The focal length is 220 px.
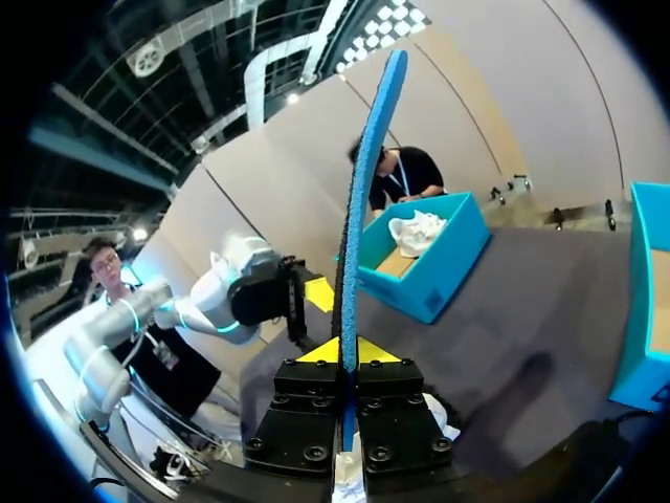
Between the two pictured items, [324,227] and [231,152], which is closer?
[231,152]

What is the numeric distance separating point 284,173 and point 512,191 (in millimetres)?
2249

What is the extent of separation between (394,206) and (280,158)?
1277 mm

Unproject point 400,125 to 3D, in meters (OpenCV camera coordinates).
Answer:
(0.450, -1.182, 1.682)

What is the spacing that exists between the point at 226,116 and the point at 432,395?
20.142ft

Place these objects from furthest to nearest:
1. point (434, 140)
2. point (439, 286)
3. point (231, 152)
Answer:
1. point (434, 140)
2. point (231, 152)
3. point (439, 286)

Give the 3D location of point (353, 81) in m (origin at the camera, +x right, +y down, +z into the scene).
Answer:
(0.029, -1.564, 1.498)

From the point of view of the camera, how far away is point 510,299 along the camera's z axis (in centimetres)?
34.2

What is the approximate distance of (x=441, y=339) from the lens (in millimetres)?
395

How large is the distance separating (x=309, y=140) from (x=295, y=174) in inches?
12.57

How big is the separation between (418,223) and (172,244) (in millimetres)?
1998

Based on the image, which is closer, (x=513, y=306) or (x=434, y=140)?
(x=513, y=306)

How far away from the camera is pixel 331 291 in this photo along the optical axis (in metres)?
0.229

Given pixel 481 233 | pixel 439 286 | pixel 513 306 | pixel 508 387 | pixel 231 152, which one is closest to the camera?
pixel 508 387

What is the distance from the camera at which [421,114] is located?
162.2 cm

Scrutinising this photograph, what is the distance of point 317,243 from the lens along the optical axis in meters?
1.795

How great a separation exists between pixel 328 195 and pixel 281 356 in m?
1.439

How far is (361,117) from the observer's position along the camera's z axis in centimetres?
164.9

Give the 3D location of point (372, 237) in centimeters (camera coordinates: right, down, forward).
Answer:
(7.8, -7.1, 77.0)

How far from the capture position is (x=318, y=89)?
1.504 metres

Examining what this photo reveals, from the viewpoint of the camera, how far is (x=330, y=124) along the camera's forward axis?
1.633 m

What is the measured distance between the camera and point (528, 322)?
279 mm

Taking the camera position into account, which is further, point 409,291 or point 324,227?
point 324,227
